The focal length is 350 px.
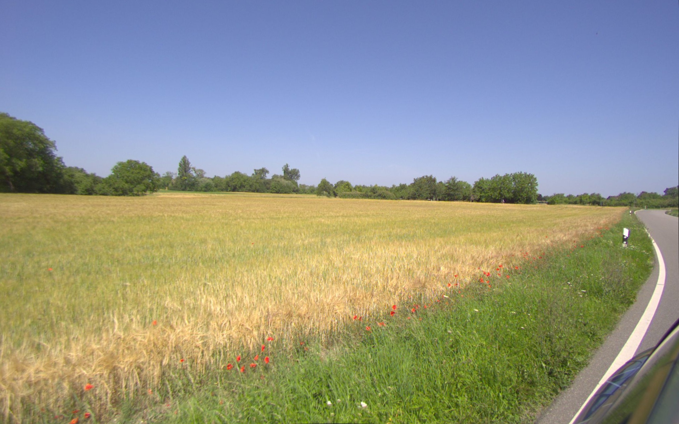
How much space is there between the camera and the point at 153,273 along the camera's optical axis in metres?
7.56

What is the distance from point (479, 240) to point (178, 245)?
33.3 ft

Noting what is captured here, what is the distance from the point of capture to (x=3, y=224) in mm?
13901

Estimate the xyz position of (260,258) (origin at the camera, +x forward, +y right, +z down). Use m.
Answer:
(9.62, -2.06, 1.33)

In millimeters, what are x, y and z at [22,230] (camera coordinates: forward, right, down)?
(12236, -10898, 753)

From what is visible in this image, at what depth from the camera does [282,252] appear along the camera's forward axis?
1059 cm

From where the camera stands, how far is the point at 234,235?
13629 mm

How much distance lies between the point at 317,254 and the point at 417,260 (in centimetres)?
278

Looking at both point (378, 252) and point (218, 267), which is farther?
point (378, 252)

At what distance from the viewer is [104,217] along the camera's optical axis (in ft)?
60.7

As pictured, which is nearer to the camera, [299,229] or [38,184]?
[299,229]

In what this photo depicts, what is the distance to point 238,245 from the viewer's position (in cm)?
1125

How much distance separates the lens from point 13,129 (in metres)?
67.1

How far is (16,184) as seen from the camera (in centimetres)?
7315

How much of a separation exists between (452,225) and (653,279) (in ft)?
46.0

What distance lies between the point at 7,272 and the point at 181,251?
12.1 ft

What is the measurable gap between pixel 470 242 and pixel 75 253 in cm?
1191

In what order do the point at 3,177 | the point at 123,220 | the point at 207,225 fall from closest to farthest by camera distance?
the point at 207,225
the point at 123,220
the point at 3,177

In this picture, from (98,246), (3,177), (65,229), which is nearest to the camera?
(98,246)

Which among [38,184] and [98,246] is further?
[38,184]

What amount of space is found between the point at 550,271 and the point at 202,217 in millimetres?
18521

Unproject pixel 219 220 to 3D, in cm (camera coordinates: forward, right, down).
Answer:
(1839, -605, 63)

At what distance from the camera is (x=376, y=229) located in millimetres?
16989
